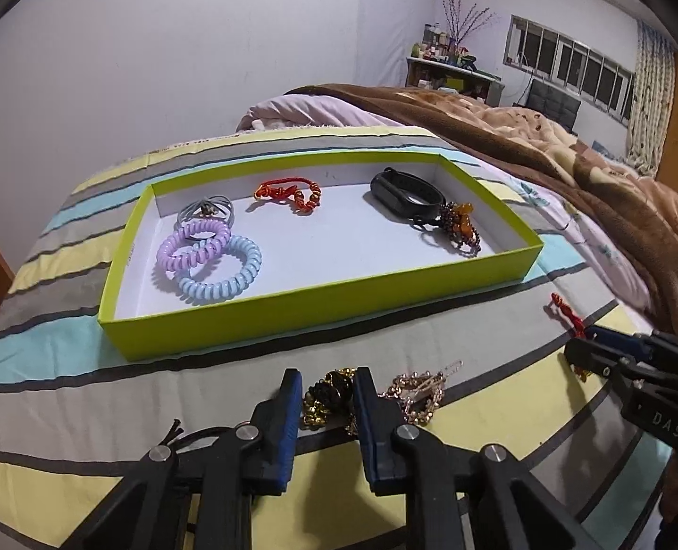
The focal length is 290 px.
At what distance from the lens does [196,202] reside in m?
0.213

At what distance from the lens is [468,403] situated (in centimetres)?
12.3

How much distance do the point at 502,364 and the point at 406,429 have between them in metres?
0.100

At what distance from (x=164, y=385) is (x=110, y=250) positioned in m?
0.147

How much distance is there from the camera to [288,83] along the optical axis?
1278mm

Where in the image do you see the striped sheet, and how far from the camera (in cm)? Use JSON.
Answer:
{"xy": [219, 396], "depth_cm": 11.7}

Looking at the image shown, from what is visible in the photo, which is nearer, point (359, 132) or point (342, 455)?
point (342, 455)

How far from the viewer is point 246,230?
20.4 centimetres

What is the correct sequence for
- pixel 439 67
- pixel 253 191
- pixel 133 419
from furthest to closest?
1. pixel 439 67
2. pixel 253 191
3. pixel 133 419

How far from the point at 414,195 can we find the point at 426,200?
12mm

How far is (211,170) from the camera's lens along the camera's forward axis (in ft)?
0.704

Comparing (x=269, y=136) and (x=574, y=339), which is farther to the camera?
(x=269, y=136)

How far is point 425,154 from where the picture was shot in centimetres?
26.8

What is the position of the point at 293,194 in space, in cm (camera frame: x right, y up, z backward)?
(-3.7, 6.6, -22.9)

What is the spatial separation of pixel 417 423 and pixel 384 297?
0.212 feet

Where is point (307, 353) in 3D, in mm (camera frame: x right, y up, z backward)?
(-15, -38, -138)

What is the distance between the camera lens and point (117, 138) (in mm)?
799

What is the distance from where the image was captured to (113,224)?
0.213 metres
